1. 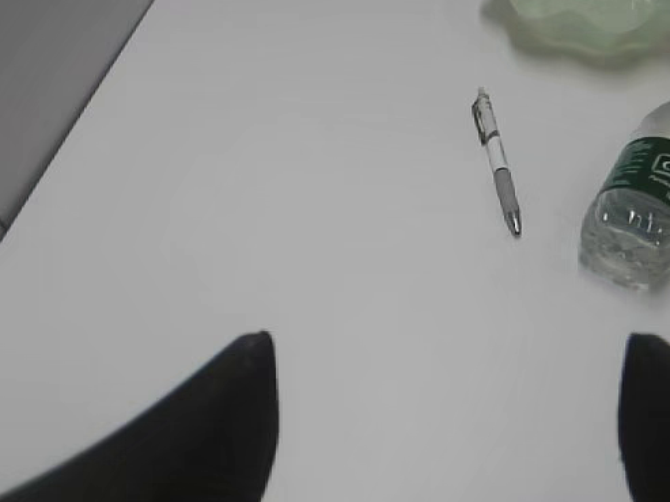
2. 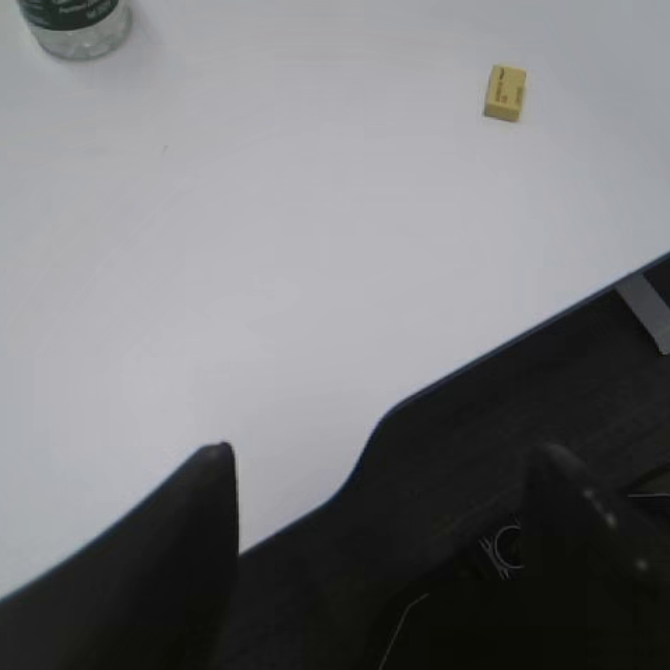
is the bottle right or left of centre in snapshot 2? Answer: Left.
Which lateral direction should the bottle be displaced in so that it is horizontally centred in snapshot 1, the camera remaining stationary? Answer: Left.
